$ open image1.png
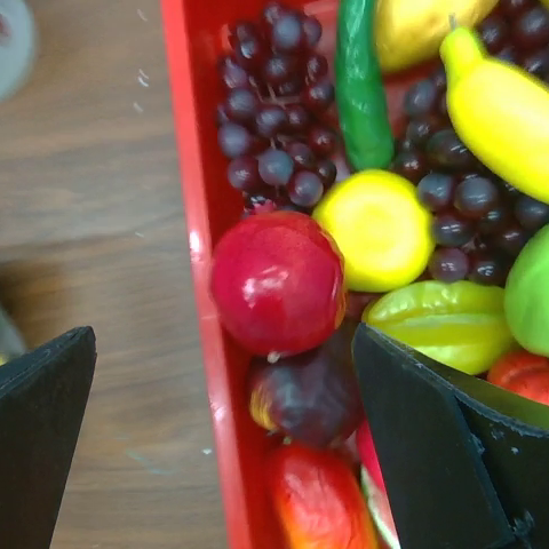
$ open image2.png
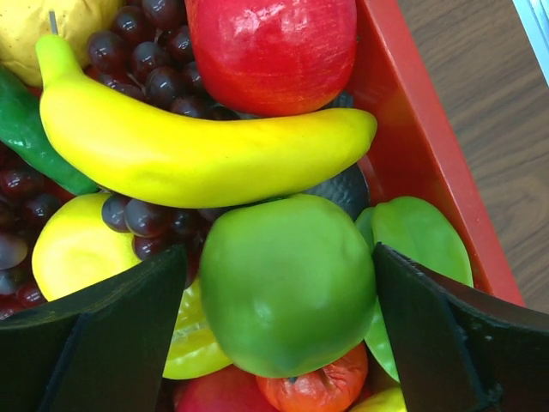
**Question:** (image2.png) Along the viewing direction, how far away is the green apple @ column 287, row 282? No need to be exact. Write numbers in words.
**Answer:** twelve centimetres

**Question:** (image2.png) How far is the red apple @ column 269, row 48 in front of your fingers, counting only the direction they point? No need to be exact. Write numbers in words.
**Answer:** five centimetres

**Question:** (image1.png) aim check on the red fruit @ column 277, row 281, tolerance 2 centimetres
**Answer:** no

